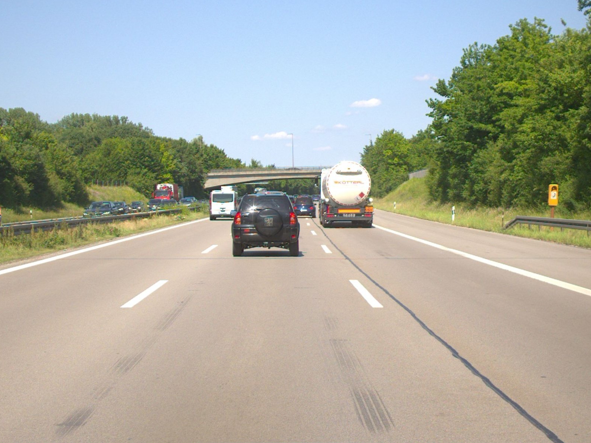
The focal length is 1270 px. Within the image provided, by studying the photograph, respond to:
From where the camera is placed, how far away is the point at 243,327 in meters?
15.1

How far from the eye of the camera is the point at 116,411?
9.11 m

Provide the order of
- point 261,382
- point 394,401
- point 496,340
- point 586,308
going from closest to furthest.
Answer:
point 394,401, point 261,382, point 496,340, point 586,308

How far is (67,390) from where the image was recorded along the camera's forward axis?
10142mm

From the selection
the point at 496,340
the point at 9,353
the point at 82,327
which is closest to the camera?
the point at 9,353

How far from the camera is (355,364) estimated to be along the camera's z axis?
38.7 feet

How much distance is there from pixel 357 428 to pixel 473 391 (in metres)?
2.05

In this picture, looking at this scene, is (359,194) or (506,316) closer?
(506,316)

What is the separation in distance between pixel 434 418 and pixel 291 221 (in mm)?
22847

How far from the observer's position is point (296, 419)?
29.0 ft

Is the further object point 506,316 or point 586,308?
point 586,308

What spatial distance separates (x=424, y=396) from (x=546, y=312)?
7523 mm

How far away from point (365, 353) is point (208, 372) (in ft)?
6.95

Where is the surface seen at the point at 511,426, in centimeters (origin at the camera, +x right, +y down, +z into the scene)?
(145, 136, 853)

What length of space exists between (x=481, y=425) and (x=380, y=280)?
1510 centimetres

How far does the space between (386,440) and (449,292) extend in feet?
42.2

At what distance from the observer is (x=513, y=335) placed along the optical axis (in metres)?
14.4

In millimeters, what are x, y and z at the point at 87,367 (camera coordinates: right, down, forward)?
(-1900, 1323, 11598)

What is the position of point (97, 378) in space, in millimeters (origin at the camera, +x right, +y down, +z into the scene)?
(-1677, 1323, 10736)

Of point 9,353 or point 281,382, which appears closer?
point 281,382

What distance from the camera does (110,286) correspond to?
22106 mm

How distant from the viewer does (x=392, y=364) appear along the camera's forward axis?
1179cm

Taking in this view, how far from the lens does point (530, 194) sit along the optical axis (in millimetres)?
73615
